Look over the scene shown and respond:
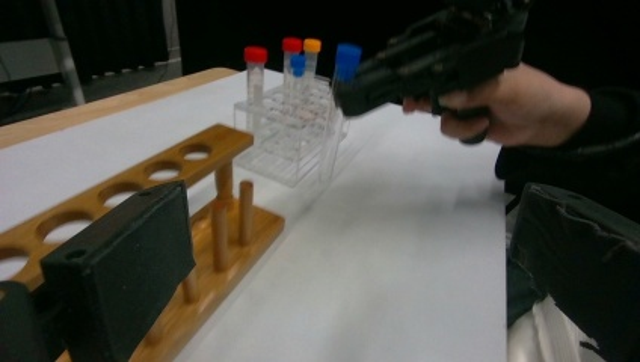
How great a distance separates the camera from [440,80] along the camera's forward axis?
0.699 ft

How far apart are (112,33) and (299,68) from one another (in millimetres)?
2350

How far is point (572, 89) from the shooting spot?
0.276 meters

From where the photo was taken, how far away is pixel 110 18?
2.061 meters

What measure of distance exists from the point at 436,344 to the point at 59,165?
384 mm

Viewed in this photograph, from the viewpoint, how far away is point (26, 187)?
29.8 cm

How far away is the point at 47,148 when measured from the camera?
1.161ft

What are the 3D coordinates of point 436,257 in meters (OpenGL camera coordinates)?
(0.104, -0.067, -0.291)

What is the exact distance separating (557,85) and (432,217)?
0.158 meters

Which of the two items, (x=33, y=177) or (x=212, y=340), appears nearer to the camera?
(x=212, y=340)

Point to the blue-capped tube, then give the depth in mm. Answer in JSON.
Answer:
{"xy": [346, 64], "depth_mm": 217}

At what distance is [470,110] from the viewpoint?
26.6 cm

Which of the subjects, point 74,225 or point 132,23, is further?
point 132,23

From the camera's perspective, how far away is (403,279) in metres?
0.264

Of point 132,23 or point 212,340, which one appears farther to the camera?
point 132,23

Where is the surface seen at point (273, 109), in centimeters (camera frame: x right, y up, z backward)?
(-4.8, 7.6, -34.5)

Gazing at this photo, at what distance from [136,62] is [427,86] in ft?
8.703

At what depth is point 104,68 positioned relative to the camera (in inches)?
84.76

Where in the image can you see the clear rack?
[292, 142]
